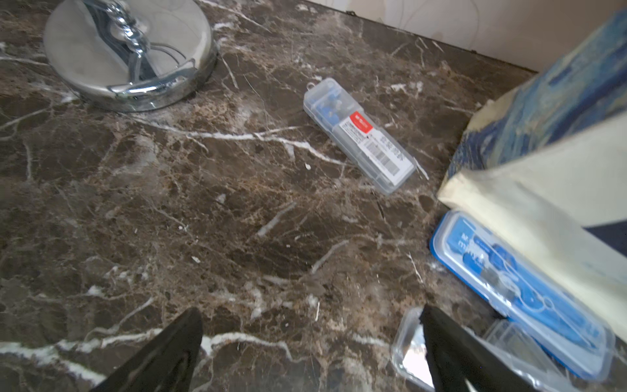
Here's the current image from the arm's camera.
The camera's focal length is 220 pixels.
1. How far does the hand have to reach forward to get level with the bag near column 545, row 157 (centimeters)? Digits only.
7
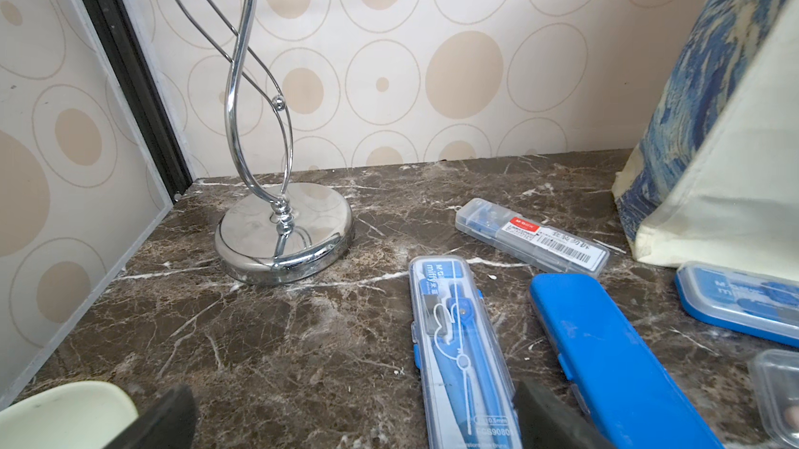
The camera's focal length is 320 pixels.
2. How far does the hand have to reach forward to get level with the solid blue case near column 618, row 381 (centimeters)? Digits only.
6
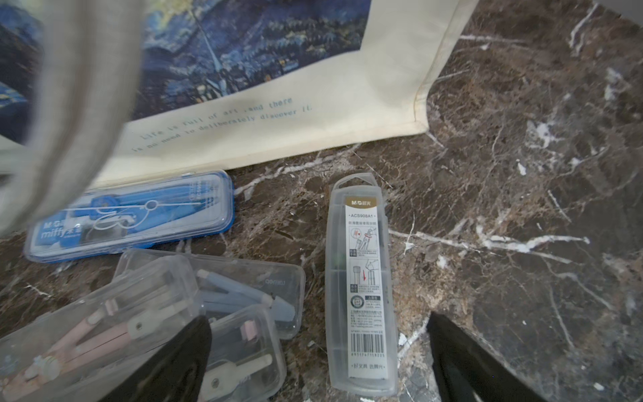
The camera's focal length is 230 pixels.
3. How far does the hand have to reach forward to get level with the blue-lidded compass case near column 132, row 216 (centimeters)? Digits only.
9
